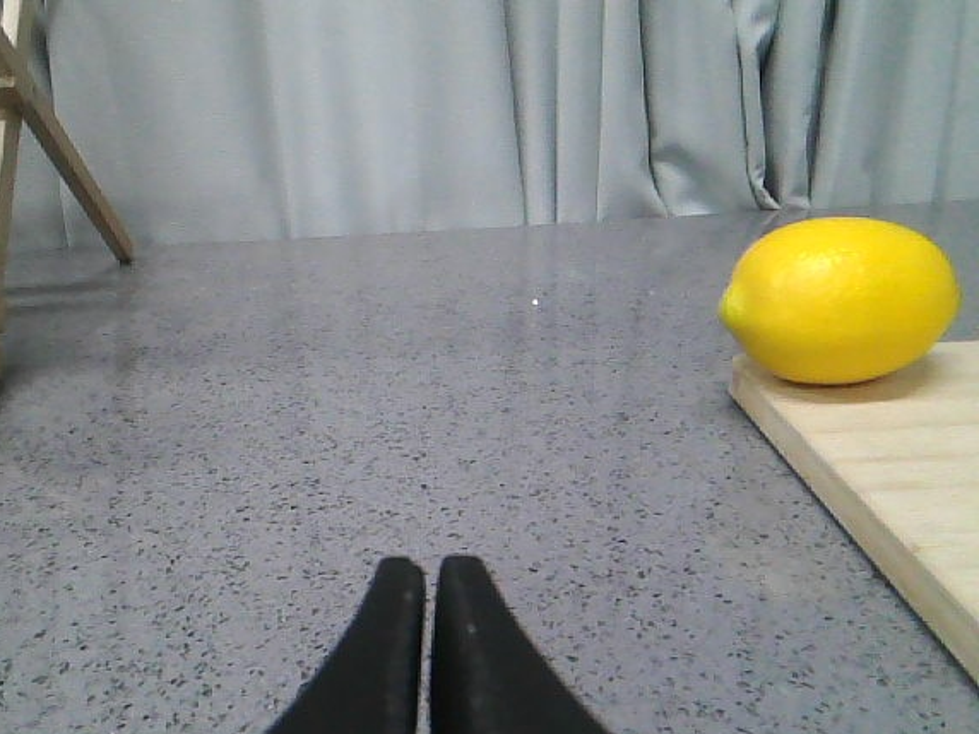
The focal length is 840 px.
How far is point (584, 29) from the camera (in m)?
0.64
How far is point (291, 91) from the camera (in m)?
0.67
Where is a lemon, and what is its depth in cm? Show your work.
Position in the image: (836, 300)
Endpoints: (840, 218), (840, 384)
Size in the image = 384 - 218 = 166 px
Real size ≈ 6.3 cm
Depth = focal length * real size / size in the image = 840 * 6.3 / 166 = 31.9 cm
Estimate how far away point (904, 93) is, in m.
0.69
